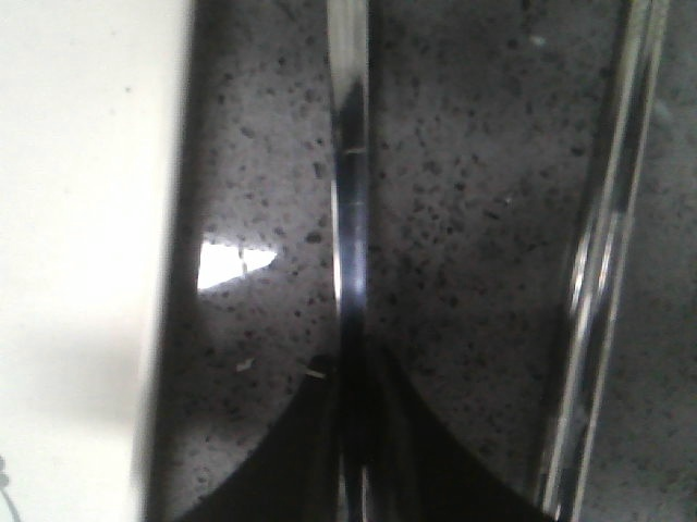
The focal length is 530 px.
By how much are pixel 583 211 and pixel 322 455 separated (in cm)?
8.0

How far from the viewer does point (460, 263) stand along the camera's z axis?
4.76 inches

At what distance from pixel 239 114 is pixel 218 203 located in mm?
20

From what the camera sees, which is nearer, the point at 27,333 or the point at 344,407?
the point at 344,407

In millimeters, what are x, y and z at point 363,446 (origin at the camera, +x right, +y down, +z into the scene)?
(3, 35, 96)

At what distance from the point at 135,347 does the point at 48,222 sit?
1.29 inches

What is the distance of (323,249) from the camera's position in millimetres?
120

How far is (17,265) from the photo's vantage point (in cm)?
11.8

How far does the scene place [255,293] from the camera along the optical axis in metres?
0.121

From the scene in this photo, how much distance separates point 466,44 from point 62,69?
0.083 metres

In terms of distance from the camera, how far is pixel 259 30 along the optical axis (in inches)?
4.38

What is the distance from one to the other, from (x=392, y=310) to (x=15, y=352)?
3.35 inches

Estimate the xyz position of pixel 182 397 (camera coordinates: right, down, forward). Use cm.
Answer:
(-3.8, 3.5, 12.5)

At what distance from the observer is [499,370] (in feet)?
0.412

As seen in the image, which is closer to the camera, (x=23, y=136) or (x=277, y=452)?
(x=277, y=452)

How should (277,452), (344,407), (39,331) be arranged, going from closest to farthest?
1. (277,452)
2. (344,407)
3. (39,331)

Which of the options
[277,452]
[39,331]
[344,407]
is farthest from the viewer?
[39,331]

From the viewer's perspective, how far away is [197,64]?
112 mm

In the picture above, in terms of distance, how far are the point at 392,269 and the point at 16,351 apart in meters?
0.086

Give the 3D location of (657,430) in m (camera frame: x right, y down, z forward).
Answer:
(0.075, 0.044, 0.129)

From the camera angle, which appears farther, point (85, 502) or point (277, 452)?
point (85, 502)

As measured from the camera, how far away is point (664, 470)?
0.131 meters

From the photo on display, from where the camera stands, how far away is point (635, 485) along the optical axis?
0.433 feet
